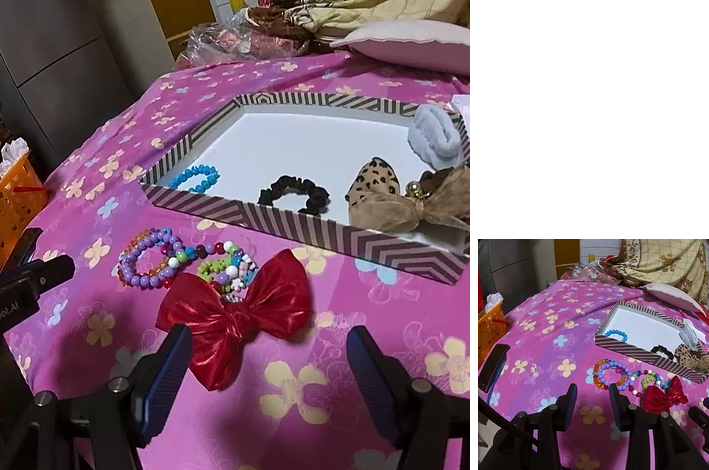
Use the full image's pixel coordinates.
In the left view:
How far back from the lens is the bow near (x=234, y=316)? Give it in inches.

7 in

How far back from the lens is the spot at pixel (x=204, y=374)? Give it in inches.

6 in

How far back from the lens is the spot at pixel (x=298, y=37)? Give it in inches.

29 in

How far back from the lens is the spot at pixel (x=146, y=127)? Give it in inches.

22 in

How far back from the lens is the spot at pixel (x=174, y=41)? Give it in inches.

48 in

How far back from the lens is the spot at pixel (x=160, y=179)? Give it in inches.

13 in

